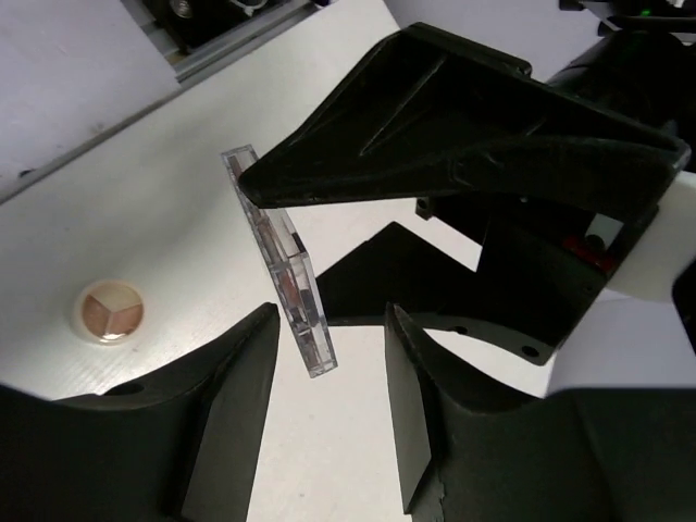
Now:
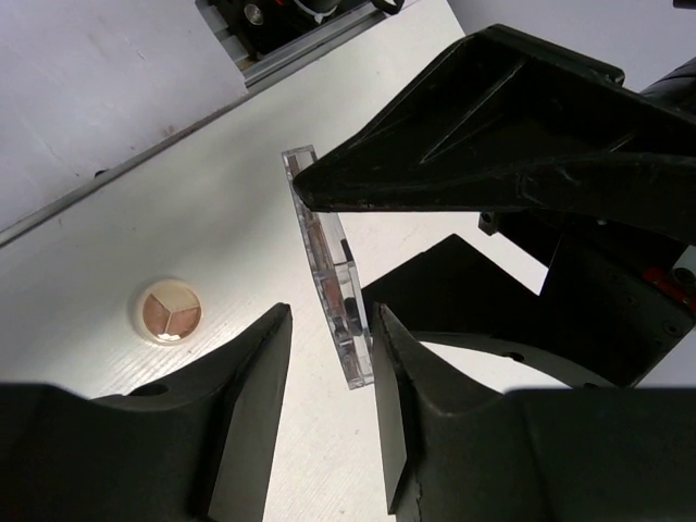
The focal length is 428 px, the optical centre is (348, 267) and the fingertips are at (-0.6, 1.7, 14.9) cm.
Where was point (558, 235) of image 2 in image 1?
[488, 214]
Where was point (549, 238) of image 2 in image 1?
[480, 218]
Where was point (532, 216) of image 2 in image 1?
[463, 199]
